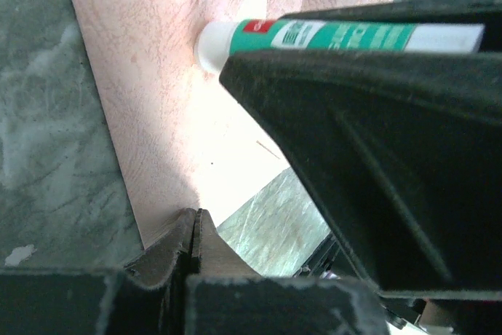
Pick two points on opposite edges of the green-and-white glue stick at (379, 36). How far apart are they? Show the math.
Real size ≈ 7.7 cm
Endpoints: (194, 48), (483, 30)
Size in the image = √((483 − 194)² + (48 − 30)²) = 290 px
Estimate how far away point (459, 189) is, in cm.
6.5
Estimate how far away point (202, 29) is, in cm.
10.8
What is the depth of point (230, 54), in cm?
9.4
